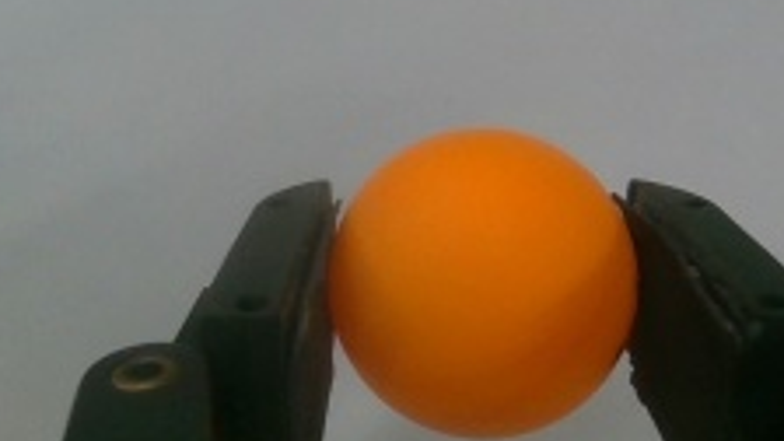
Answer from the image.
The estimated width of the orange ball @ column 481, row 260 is 3.6 cm.
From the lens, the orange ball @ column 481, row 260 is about 8.2 cm away.
